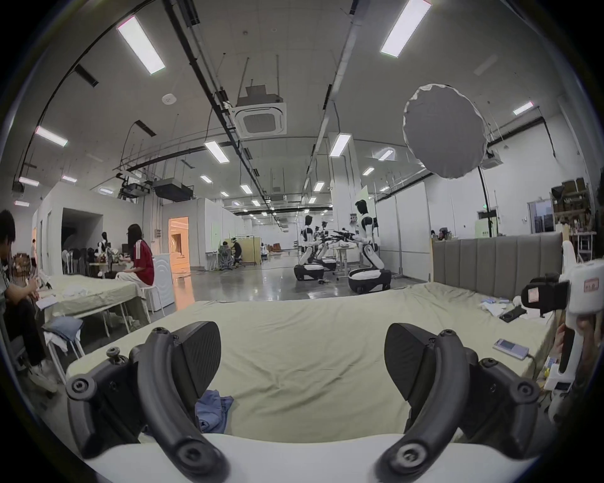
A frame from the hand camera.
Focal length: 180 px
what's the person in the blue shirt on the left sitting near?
The shirt is red, not blue, and they're sitting by a bed or table with a pale cover.

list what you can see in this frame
bed, headboard, gripper jaws, robots, people, ceiling lights, round reflector, phone-like device

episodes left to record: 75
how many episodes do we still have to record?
There are 75 episodes left to record.

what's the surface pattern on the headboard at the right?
vertical padded channels

Please report the distance between the lens and the bed at (327, 333).
~2.2 ft

